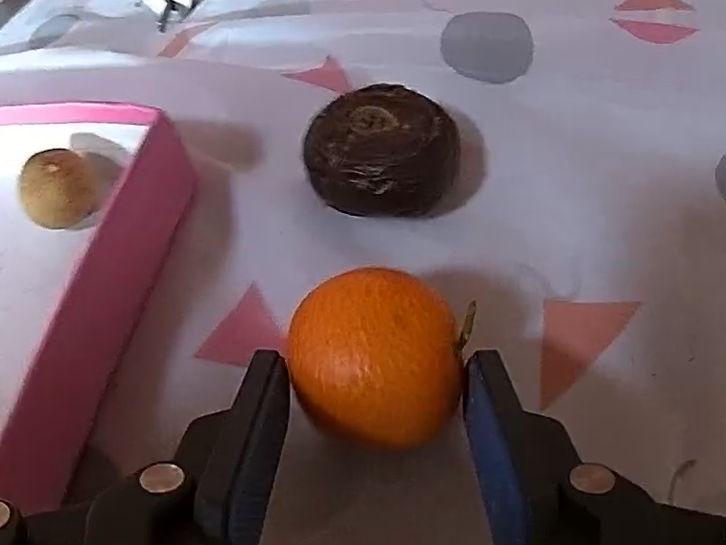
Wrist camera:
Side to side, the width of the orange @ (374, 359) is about 0.033 meters.
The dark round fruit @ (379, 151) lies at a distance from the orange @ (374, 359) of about 0.069 meters.
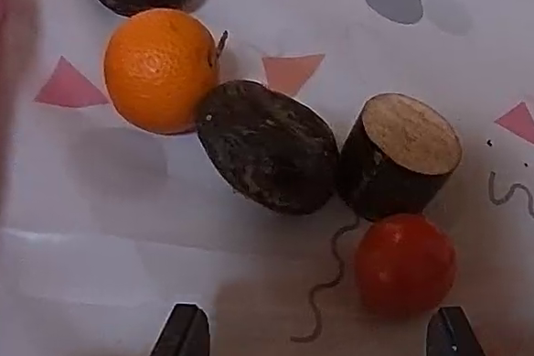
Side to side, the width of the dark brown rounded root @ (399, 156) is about 0.032 meters.
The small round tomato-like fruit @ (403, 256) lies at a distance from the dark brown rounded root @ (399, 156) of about 0.032 meters.
